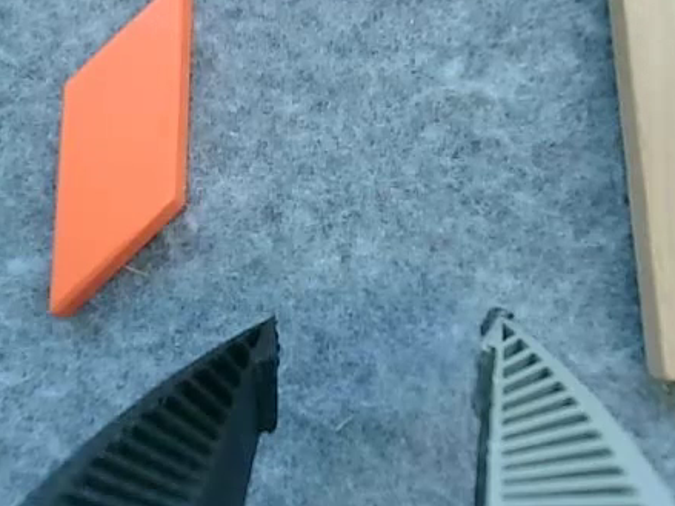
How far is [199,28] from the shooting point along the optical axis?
148 mm

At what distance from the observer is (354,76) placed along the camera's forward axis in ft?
0.473

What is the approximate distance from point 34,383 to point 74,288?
2.3cm

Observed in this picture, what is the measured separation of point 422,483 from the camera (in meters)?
0.133

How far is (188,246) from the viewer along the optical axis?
14.2 cm

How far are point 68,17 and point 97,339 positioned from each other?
0.072 meters

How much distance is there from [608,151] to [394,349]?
0.057m

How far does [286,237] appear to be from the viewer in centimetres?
14.1

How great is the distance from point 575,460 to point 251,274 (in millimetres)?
74

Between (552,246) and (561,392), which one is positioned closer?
(561,392)

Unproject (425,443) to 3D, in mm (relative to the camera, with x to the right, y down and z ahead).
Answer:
(17, 36, 134)

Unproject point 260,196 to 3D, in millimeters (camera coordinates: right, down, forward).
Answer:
(-16, -12, 143)

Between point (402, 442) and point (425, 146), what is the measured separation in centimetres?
5.8

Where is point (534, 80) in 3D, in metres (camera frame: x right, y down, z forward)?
(0.039, -0.035, 0.141)

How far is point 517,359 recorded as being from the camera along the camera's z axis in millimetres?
107

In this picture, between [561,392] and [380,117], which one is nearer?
[561,392]

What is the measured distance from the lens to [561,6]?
143 millimetres

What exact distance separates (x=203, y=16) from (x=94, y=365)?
0.078m

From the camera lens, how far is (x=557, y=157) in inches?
5.47

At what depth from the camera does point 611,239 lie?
0.136 m

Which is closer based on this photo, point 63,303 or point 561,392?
point 561,392
